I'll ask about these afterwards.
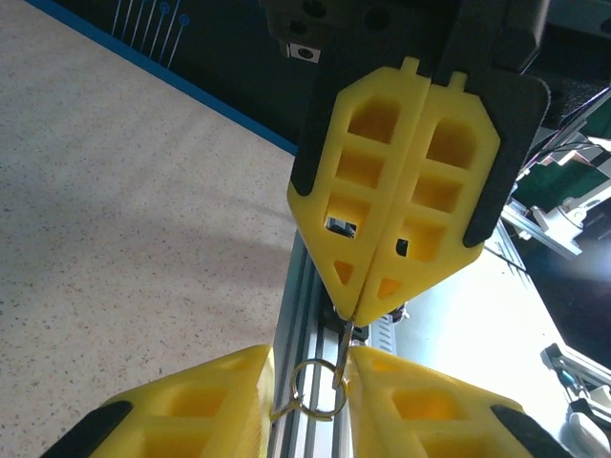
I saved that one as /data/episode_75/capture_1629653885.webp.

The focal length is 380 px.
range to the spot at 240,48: 702 millimeters
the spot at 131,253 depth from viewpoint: 396 millimeters
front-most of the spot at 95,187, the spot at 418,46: The spot at 418,46
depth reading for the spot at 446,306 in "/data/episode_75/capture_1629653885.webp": 660 millimeters
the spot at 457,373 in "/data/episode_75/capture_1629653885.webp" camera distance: 549 millimeters
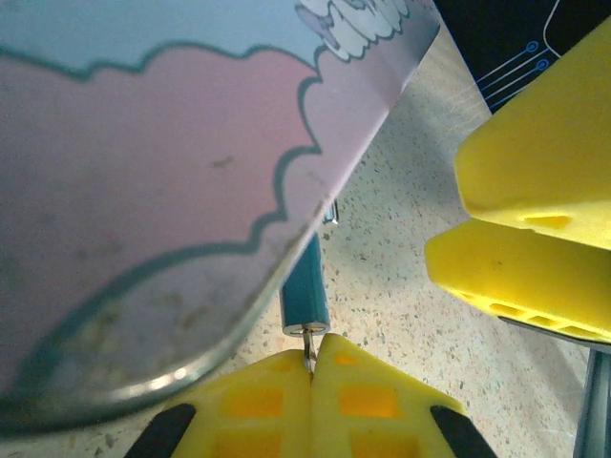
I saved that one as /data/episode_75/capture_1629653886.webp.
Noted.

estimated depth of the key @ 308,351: 84 millimeters
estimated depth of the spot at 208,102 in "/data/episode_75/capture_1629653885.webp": 724 millimeters
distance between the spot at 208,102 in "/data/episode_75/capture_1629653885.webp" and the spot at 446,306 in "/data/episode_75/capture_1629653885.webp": 584 millimeters
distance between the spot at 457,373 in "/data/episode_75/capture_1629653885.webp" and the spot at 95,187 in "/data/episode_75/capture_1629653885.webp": 550 millimeters
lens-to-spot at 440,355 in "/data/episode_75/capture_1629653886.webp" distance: 195 millimeters
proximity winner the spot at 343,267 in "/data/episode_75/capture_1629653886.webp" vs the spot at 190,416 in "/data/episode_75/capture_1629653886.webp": The spot at 190,416 in "/data/episode_75/capture_1629653886.webp"
